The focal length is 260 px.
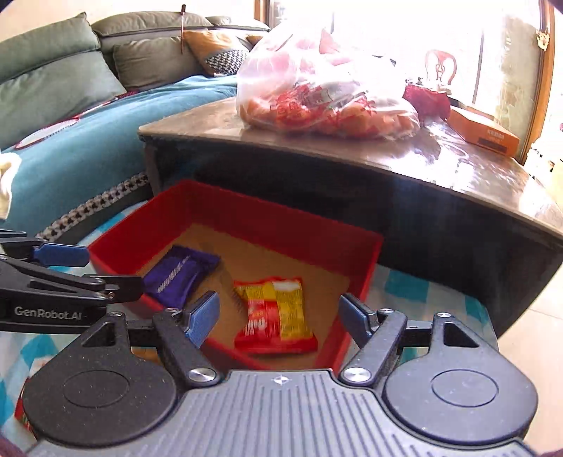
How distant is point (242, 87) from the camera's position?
0.30 metres

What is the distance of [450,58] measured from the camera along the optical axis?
2.25 m

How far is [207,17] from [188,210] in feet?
5.52

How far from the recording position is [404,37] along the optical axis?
2375mm

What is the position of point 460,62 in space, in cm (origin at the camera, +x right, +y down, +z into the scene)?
(227.9, -219.4, 217.6)

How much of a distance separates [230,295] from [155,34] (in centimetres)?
139.8

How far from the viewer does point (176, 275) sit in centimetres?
28.8

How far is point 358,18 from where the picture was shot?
2.44 metres

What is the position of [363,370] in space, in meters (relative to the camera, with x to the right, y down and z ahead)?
(0.021, 0.034, 0.058)

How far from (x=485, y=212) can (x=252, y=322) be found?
0.842 feet

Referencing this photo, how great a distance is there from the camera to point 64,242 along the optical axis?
30.3 cm

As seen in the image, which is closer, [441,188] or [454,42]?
[441,188]

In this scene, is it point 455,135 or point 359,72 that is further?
point 455,135

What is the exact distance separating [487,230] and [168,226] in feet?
1.33

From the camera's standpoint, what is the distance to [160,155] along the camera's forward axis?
0.37 m

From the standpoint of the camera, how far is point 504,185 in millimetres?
232

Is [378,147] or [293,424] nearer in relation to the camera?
[293,424]
